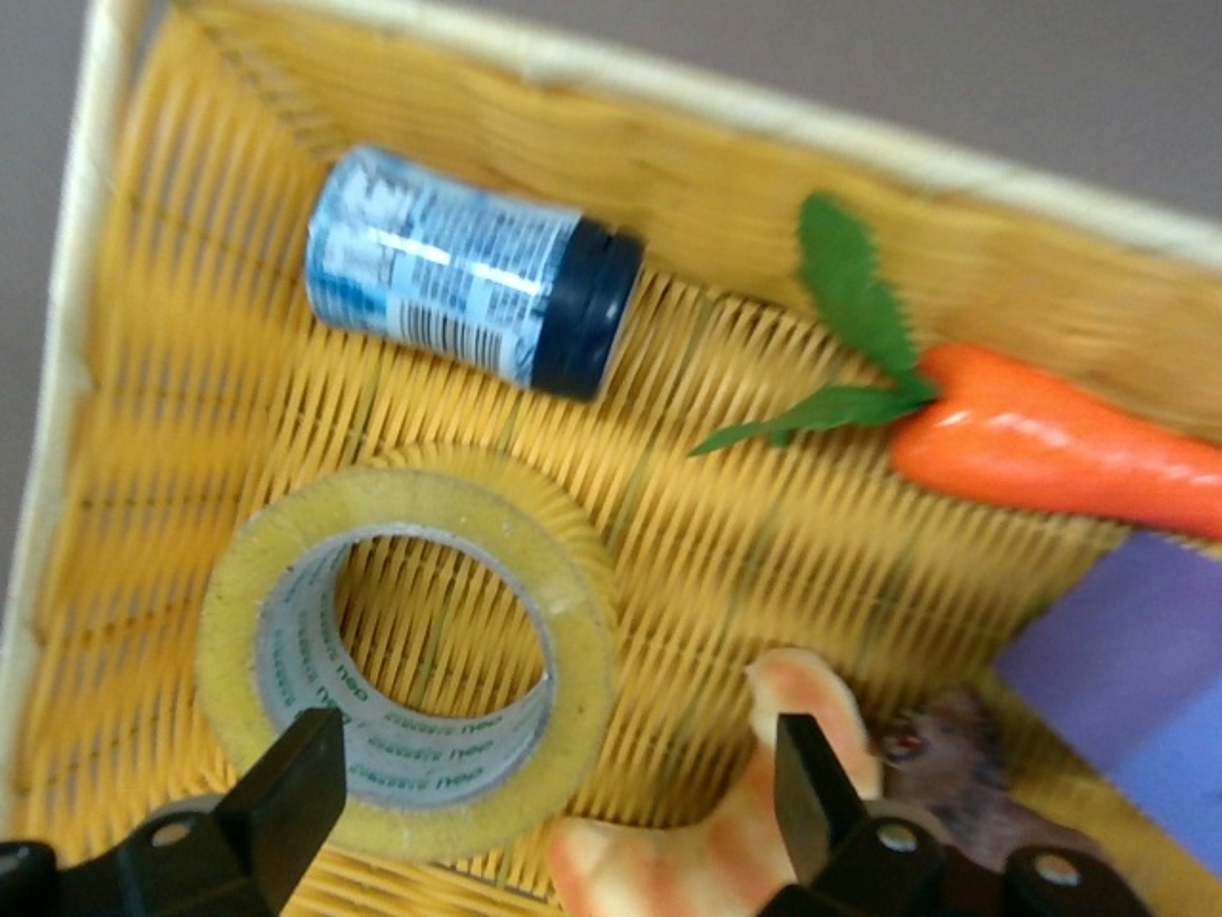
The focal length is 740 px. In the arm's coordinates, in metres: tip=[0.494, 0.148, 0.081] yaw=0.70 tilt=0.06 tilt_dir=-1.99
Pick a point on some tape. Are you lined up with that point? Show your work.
Tape: pixel (583, 650)
Where the gripper would land: (579, 672)
Gap right in the picture ≈ 0.002 m
Gap up in the picture ≈ 0.007 m
Picture right, in the arm's axes = (cos(yaw), sin(yaw)) = (cos(0.70), sin(0.70)) = (0.765, 0.644)
Picture up, in the arm's axes = (-sin(yaw), cos(yaw)) = (-0.644, 0.765)
Move = gap right · picture right + gap up · picture up = 0.002 · (0.765, 0.644) + 0.007 · (-0.644, 0.765) = (-0.003, 0.007) m
Target = tip + move = (0.494, 0.148) + (-0.003, 0.007) = (0.491, 0.155) m
Distance to move = √((-0.003)² + 0.007²) = 0.008 m
Lined up (within 0.02 m)? 0.008 < 0.02, so yes
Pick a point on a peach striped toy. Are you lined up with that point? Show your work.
Peach striped toy: pixel (716, 851)
Where the gripper would land: (579, 672)
Gap right in the picture ≈ 0.039 m
Gap up in the picture ≈ -0.068 m
Picture right, in the arm's axes = (cos(yaw), sin(yaw)) = (cos(0.70), sin(0.70)) = (0.765, 0.644)
Picture up, in the arm's axes = (-sin(yaw), cos(yaw)) = (-0.644, 0.765)
Move = gap right · picture right + gap up · picture up = 0.039 · (0.765, 0.644) + (-0.068) · (-0.644, 0.765) = (0.074, -0.027) m
Target = tip + move = (0.494, 0.148) + (0.074, -0.027) = (0.568, 0.121) m
Distance to move = √(0.074² + (-0.027)²) = 0.079 m
Lined up (within 0.02 m)? 0.079 ≥ 0.02, so no
